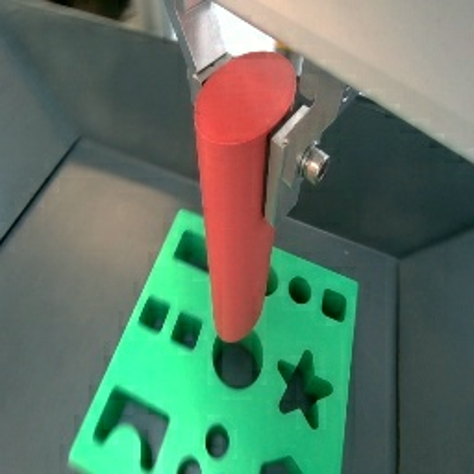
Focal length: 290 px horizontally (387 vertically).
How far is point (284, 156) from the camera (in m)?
0.10
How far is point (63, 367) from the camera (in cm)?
33.1
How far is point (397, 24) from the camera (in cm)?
6.3
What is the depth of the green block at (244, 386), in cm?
27.5
